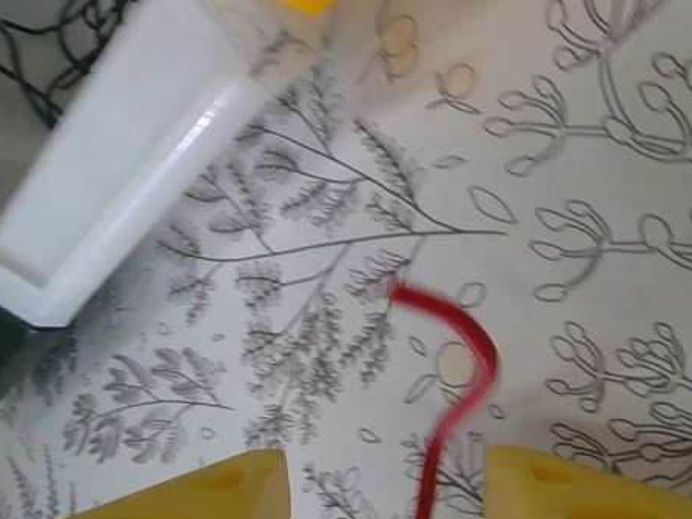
- the white bin seen at 111,208 z distance from camera: 139 millimetres.
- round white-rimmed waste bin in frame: No.
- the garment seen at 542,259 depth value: Garment not found.
